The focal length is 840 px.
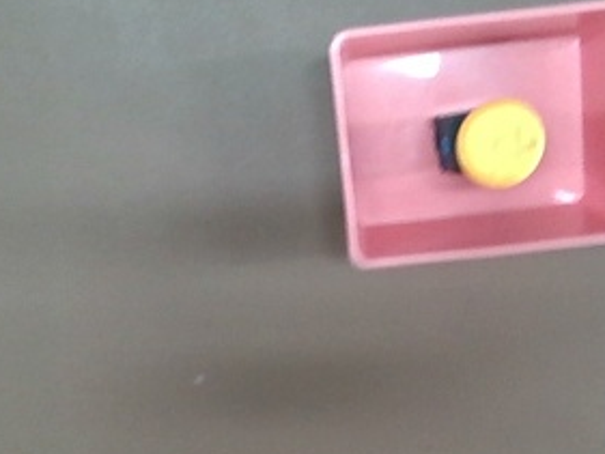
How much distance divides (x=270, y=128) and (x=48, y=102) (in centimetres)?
12.0

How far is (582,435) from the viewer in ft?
1.595

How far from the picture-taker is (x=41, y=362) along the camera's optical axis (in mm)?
473

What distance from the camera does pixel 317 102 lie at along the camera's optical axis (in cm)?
45.6

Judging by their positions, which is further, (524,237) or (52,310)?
(52,310)

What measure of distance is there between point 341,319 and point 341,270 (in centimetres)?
2.9

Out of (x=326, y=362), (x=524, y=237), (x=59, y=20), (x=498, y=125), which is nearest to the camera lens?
(x=498, y=125)

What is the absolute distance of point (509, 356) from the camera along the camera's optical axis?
0.479 metres

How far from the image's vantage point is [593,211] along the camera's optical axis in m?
0.442

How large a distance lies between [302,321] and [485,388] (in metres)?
0.114

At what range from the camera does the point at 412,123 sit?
1.503 ft

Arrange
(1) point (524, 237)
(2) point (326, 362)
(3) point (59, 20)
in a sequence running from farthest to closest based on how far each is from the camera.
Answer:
(2) point (326, 362), (3) point (59, 20), (1) point (524, 237)

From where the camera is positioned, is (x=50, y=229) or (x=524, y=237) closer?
(x=524, y=237)

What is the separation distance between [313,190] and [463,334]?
0.120 meters

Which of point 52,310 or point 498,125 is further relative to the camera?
point 52,310

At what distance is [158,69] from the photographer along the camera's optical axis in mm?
452

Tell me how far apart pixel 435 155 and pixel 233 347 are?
15.6cm

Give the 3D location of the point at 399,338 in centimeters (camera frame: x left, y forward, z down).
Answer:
(-5.5, 47.6, 6.5)

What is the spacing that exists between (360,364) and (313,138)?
5.16 inches

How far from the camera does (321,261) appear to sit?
46.8 centimetres

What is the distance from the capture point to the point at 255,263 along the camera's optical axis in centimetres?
46.8

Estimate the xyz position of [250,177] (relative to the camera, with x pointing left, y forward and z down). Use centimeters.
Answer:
(2.8, 46.1, -2.6)

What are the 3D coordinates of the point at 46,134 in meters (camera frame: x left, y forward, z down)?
(0.139, 0.455, -0.050)
